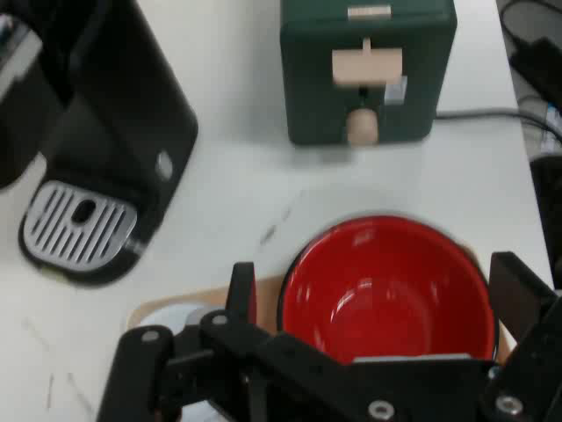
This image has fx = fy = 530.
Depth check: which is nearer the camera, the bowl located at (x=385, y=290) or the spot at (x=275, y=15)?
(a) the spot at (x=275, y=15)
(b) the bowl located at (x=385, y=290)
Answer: b
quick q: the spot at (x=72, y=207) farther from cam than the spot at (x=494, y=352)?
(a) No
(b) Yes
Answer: b
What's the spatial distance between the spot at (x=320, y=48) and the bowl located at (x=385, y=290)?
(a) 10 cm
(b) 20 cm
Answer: b
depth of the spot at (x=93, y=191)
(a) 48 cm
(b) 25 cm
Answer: a
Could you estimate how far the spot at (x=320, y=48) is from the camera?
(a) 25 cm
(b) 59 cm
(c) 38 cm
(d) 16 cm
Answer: c
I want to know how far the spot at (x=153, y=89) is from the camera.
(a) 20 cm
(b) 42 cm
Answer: b
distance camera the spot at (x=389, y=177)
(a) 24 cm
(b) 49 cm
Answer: b
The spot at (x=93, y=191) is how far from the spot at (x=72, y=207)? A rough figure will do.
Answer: 2 cm
